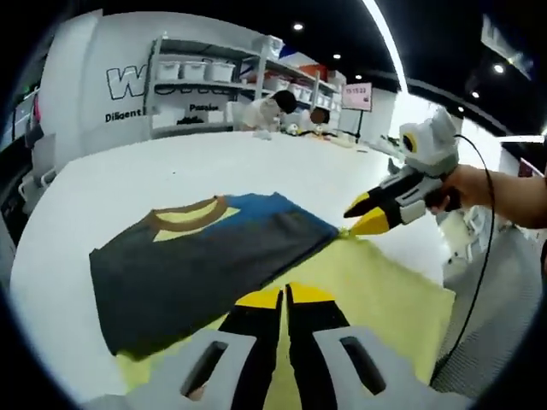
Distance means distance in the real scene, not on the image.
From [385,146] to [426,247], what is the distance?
12.231 feet

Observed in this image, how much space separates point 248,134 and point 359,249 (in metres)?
0.99

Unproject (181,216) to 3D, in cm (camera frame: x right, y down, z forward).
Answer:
(-14.2, 1.7, 24.3)

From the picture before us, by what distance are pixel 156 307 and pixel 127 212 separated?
0.20 m

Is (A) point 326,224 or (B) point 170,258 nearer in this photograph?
(B) point 170,258

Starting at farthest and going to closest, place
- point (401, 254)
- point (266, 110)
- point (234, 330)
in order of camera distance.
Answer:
point (266, 110) → point (401, 254) → point (234, 330)

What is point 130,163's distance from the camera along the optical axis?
1.397ft

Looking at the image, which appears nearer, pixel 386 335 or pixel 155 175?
pixel 386 335

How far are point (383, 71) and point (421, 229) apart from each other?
211.15 inches

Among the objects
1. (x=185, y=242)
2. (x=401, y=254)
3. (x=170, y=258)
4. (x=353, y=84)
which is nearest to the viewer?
(x=170, y=258)

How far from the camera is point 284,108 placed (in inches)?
58.21

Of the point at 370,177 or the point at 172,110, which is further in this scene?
the point at 172,110

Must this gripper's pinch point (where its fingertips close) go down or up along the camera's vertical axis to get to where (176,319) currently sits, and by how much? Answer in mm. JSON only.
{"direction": "down", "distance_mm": 45}

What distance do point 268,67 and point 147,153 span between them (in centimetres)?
295.1

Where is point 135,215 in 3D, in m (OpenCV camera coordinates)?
(-0.229, 0.017, 0.226)

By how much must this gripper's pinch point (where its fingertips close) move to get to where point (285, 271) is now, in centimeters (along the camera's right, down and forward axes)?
(1.2, 2.4, 7.1)

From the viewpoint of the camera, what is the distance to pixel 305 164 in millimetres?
605

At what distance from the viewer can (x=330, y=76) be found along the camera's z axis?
381.5 centimetres

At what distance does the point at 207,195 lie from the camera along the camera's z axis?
1.049ft

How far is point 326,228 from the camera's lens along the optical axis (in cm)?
26.1

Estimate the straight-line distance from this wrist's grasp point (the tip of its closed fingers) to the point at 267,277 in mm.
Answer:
60

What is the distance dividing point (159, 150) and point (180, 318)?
66.0 centimetres

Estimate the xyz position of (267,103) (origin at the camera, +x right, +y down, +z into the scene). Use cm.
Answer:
(-9.9, -96.8, 153.9)

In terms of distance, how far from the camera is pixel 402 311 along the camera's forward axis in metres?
0.15

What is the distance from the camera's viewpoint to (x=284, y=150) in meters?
0.74

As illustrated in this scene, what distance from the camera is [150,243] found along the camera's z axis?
7.27 inches

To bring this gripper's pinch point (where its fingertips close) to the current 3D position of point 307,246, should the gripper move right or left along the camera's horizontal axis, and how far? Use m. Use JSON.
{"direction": "right", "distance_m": 0.041}
